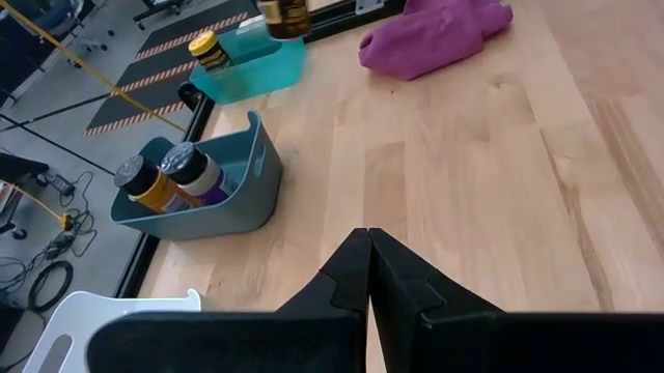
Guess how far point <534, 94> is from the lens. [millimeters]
About 369 mm.
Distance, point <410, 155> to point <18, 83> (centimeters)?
Just about 554 cm.
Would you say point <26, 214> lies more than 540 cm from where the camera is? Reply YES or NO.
NO.
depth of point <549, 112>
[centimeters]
Somewhere near 35 cm.
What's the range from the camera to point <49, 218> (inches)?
Roughly 94 in.
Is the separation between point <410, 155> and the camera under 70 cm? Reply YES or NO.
YES.
